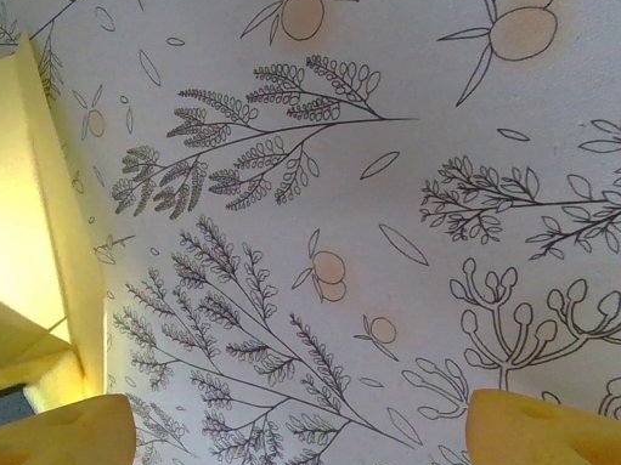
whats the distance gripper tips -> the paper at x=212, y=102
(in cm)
8.4 cm

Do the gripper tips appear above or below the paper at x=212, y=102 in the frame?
below

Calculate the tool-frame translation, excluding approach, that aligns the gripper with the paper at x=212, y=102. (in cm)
left by 2.4 cm, then up by 5.0 cm

